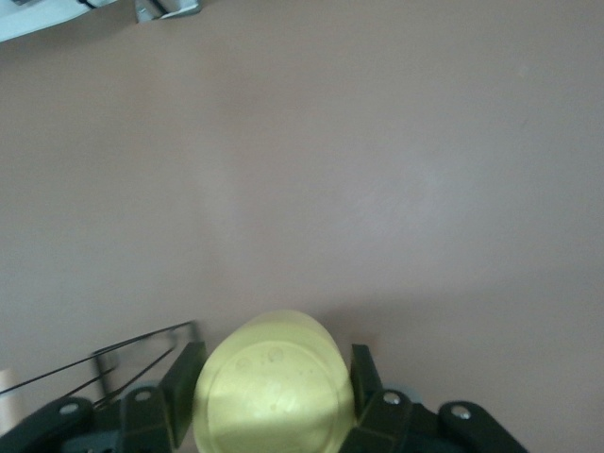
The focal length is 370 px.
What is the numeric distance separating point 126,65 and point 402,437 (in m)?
0.505

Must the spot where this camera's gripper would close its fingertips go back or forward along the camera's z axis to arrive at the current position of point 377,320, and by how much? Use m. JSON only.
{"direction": "forward", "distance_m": 0.218}

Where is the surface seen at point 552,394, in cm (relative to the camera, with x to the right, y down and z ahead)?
(24.0, 16.0, 34.9)

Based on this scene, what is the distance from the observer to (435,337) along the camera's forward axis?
0.371 m

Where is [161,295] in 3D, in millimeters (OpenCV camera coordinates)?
(-166, 79, 425)

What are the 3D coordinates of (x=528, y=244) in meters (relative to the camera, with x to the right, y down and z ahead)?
(0.224, 0.017, 0.361)

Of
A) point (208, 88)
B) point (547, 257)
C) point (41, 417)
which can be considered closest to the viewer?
point (41, 417)

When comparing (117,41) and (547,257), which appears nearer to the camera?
(547,257)

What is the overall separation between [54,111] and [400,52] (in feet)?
1.426

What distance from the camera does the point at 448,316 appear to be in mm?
370

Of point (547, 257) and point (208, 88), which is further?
point (208, 88)

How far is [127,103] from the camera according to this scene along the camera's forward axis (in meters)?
0.448

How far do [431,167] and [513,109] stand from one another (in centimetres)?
10.0

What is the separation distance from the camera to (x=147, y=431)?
94mm

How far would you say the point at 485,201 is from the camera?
371 millimetres

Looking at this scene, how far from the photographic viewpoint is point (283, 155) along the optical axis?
41.0 centimetres

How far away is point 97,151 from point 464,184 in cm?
43.3

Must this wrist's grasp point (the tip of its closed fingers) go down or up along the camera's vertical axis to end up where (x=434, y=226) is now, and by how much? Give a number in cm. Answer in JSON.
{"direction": "up", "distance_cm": 6.2}

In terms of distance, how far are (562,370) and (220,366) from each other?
0.366 meters

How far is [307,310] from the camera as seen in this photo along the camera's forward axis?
39.5 cm

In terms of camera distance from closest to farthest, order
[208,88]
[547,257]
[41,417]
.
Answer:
[41,417] → [547,257] → [208,88]

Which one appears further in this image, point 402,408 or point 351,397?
point 351,397

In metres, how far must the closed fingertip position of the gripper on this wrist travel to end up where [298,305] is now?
0.235

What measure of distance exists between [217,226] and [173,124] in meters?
0.137

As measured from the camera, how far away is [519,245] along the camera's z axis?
36.3 centimetres

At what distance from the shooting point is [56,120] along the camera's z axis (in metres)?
0.464

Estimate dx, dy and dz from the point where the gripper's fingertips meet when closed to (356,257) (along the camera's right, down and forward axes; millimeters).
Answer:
(66, -29, 226)
